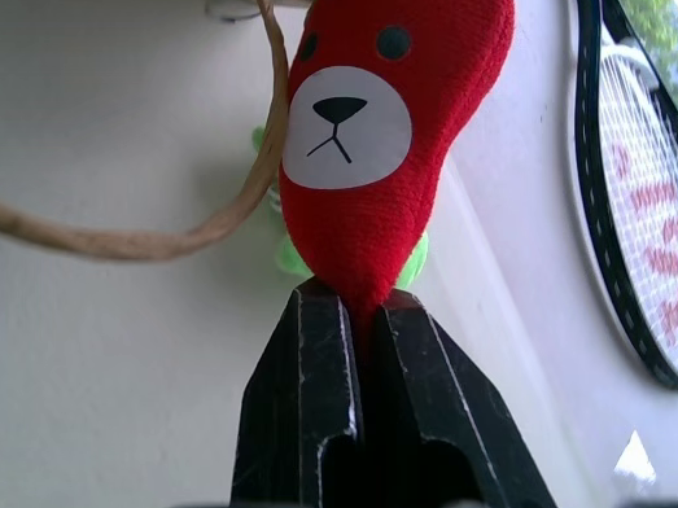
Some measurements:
Is it more than 10 centimeters from the camera to the spot at [97, 386]? (Y/N)
Y.
distance the spot at [383, 246] and the spot at [407, 175]
Measure in centimeters.
~1.5 centimeters.
Depth reading at the spot at [458, 58] (centimeters)?
~9.7 centimeters.
is the camera less than 20 centimeters away from the spot at [337, 140]
(Y/N)
Y.
Tell me how far into the scene the spot at [383, 246] sits, measured from the camera. Measure in centimeters.
~9.1 centimeters.
